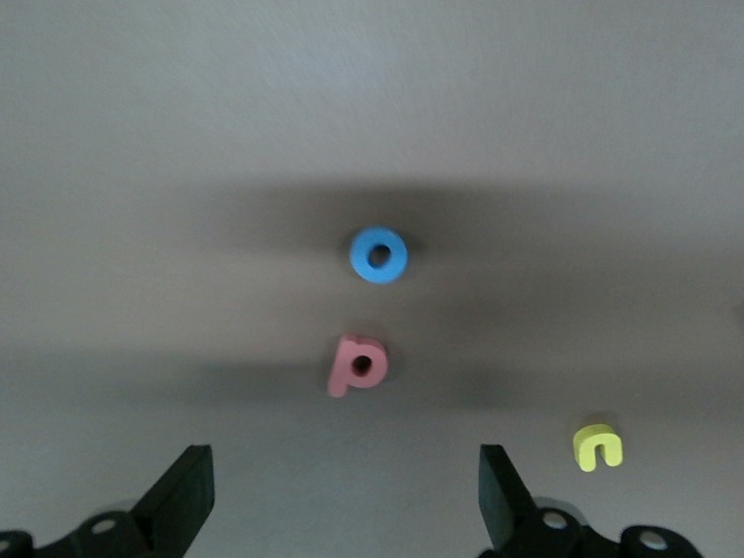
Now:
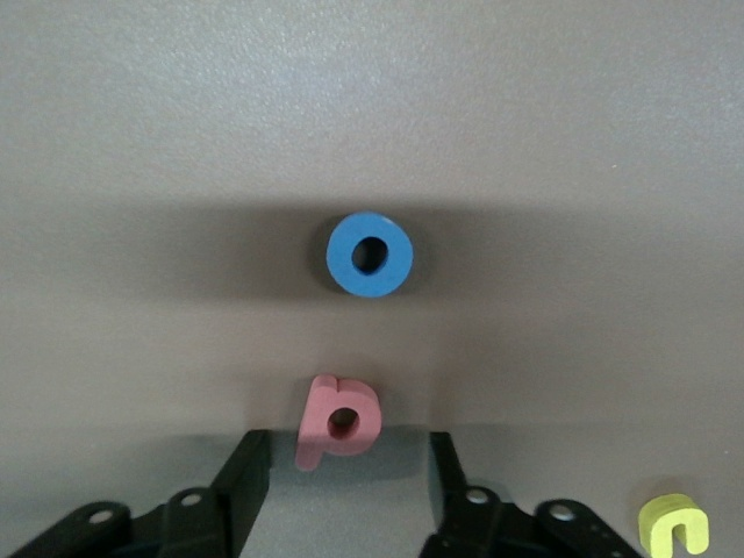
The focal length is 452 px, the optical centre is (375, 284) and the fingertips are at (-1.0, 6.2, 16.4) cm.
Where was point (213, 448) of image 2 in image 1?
[264, 373]
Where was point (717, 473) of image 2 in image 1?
[630, 410]
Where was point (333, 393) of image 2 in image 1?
[354, 345]
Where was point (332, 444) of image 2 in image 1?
[354, 379]
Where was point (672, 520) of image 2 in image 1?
[595, 440]
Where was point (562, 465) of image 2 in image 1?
[523, 400]
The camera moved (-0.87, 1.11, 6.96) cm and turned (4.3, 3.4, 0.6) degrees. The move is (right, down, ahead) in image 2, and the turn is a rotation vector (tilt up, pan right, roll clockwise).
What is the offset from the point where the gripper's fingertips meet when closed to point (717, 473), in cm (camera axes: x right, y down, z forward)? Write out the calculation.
In image 1: (630, 410)
Lens distortion: small
Without the rotation = (630, 410) rotated by (-4.3, -3.4, -0.6) degrees = (603, 440)
Shift in x = 603 - 717 = -114 px
Pixels from centre = 603 - 375 = 228 px
Depth = (focal length * move right - pixels from centre * move ahead) / shift = (452 * (-0.87) - 228 * 6.96) / (-114) = (-393.24 - 1586.88) / (-114) = -1980.12 / (-114) = 17.4 cm
Right of the camera ≈ 13.3 cm
Down from the camera ≈ 7.4 cm
From the fingertips = (right, down, depth) - fingertips = (13.3, 7.4, 17.4) - (-1.0, 6.2, 16.4) = (14.3, 1.2, 1.0) cm
Would closing now pinch that exact spot? no
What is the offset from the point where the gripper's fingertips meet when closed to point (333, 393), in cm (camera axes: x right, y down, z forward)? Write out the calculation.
In image 1: (354, 345)
Lens distortion: small
Without the rotation = (354, 345) rotated by (-4.3, -3.4, -0.6) degrees = (327, 381)
Shift in y = 381 - 393 = -12 px
Pixels from centre = 381 - 284 = 97 px
Depth = (focal length * move down - pixels from centre * move ahead) / shift = (452 * 1.11 - 97 * 6.96) / (-12) = (501.72 - 675.12) / (-12) = -173.4 / (-12) = 14.5 cm
Right of the camera = (x - centre x) * depth / focal length = (333 - 375) * 14.5 / 452 = -1.3 cm
Down from the camera = (y - centre y) * depth / focal length = (393 - 284) * 14.5 / 452 = 3.5 cm
From the fingertips = (right, down, depth) - fingertips = (-1.3, 3.5, 14.5) - (-1.0, 6.2, 16.4) = (-0.3, -2.7, -1.9) cm
Would closing now pinch that exact spot? no
